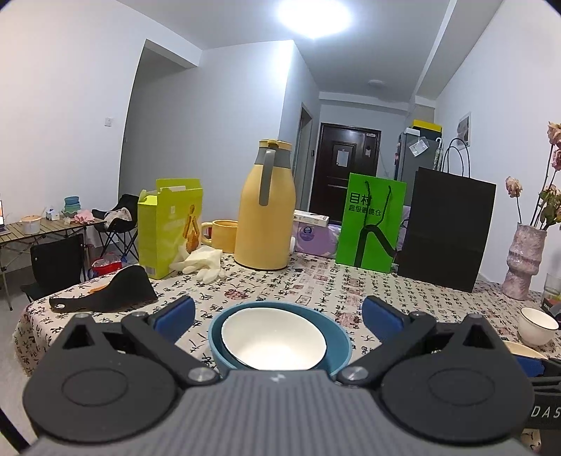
### Need the yellow thermos jug located at (267, 201)'s length.
12.8 in.

### Can you tell whether the yellow thermos jug located at (267, 201) is broader than 3 in? Return a boolean.
True

### Along the viewing direction, how far away is the yellow thermos jug located at (267, 201)?
24.1 in.

### Could you figure out which of the blue bowl located at (339, 347) and the glossy white bowl located at (263, 337) is farther away?
The glossy white bowl.

